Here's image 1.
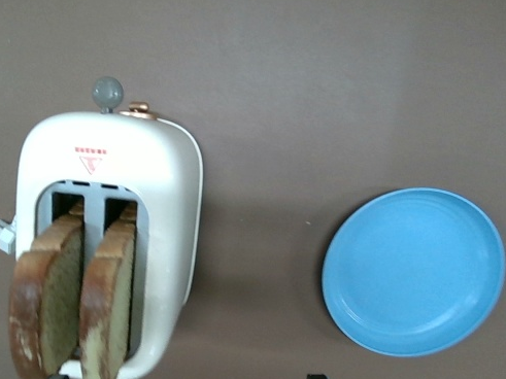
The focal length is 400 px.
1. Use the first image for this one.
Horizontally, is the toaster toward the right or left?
left
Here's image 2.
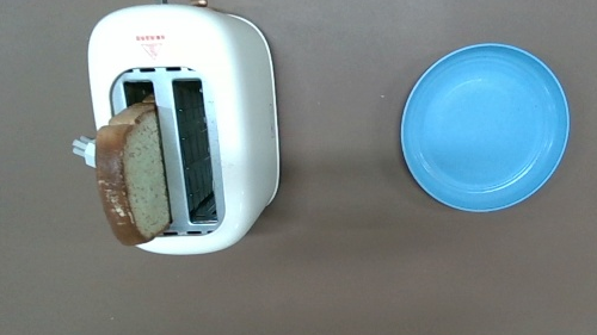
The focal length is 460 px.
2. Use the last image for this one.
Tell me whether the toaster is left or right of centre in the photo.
left
